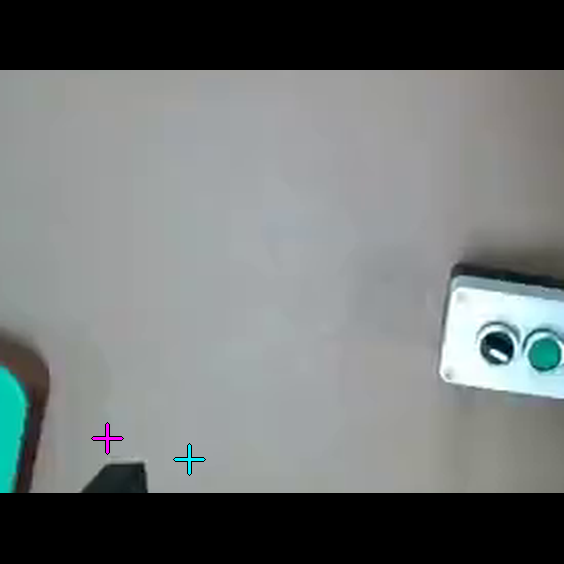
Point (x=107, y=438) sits 69 cm from the camera.
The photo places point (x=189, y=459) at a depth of 69 cm.
